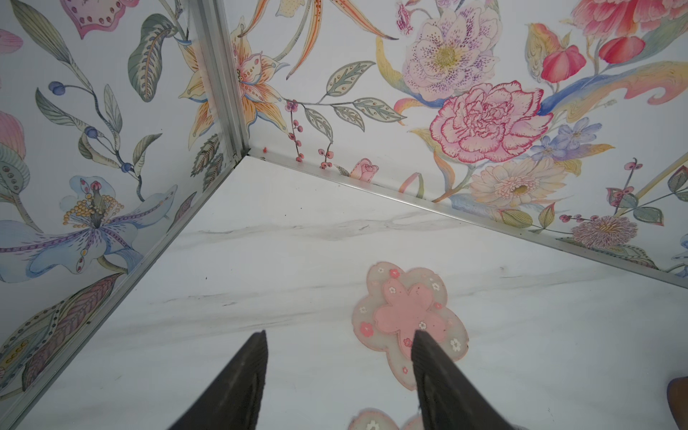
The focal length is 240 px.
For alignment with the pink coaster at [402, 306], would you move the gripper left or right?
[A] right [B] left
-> [A] right
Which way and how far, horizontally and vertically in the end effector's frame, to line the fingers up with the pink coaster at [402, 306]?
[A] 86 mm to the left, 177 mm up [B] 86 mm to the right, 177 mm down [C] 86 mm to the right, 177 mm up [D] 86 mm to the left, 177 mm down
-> [B] 86 mm to the right, 177 mm down
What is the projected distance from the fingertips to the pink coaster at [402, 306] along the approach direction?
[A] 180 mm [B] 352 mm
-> [A] 180 mm
